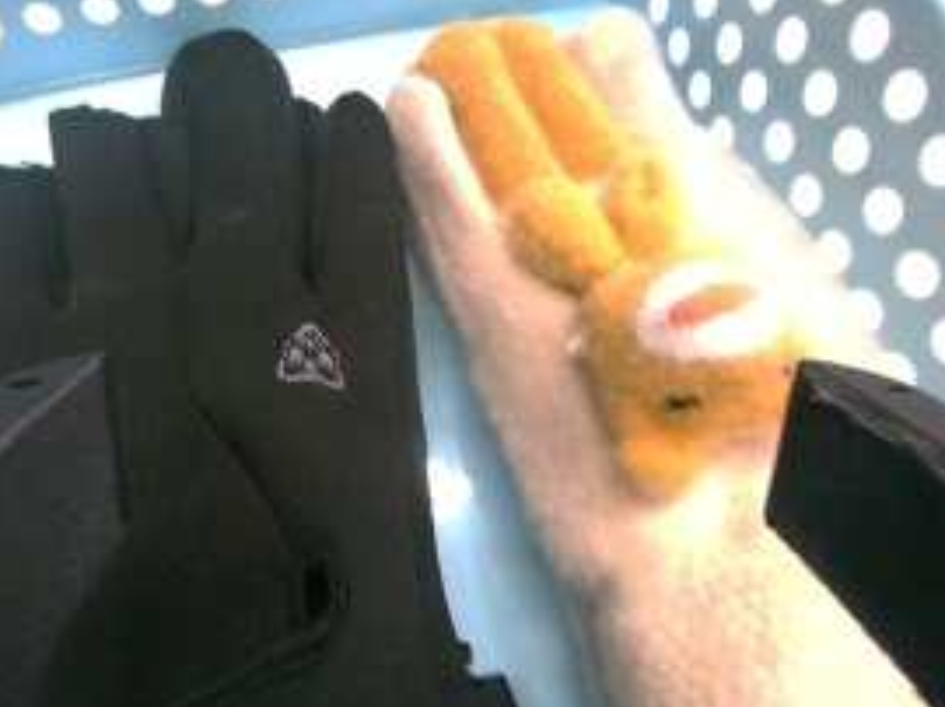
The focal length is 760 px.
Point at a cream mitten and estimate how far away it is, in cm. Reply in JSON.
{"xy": [628, 274], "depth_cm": 14.1}
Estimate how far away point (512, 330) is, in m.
0.160
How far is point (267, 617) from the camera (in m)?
0.133
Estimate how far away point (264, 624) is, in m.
0.133
